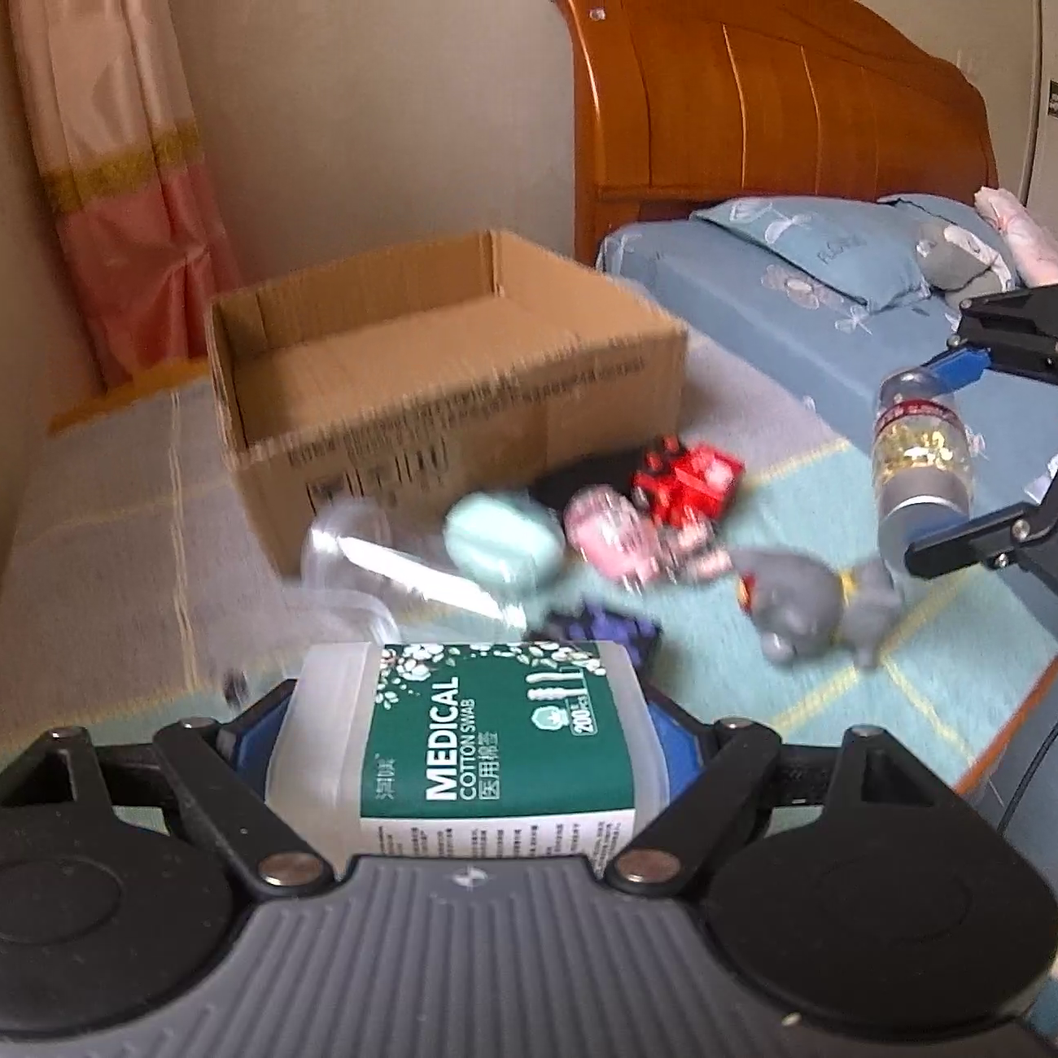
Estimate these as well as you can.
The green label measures 5.0 cm across.
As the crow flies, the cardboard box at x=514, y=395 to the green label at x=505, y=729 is 20.2 cm.
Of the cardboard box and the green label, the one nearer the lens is the green label.
